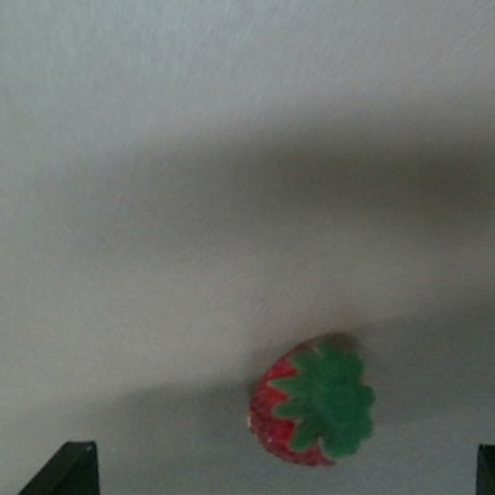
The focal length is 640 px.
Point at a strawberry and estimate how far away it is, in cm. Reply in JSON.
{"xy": [312, 403], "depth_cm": 17.0}
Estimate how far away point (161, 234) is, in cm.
16.8
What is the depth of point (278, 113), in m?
0.161
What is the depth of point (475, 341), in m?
0.178
